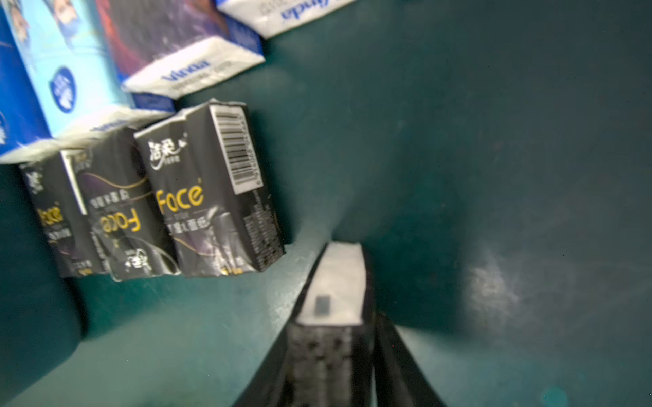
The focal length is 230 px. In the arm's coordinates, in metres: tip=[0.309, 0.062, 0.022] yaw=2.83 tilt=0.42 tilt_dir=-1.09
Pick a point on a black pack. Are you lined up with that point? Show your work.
Black pack: pixel (211, 194)
Going straight down, the gripper lands at: (338, 311)
Gap right in the picture ≈ -0.043 m
Gap up in the picture ≈ 0.053 m
Picture right, in the arm's axes = (cos(yaw), sin(yaw)) = (cos(2.83), sin(2.83)) = (-0.952, 0.307)
Picture up, in the arm's axes = (-sin(yaw), cos(yaw)) = (-0.307, -0.952)
Move = gap right · picture right + gap up · picture up = -0.043 · (-0.952, 0.307) + 0.053 · (-0.307, -0.952) = (0.025, -0.064) m
Goal = tip + move = (0.309, 0.062) + (0.025, -0.064) = (0.334, -0.002) m
Distance to move = √(0.025² + (-0.064)²) = 0.069 m
Lined up (within 0.02 m)? 0.069 ≥ 0.02, so no
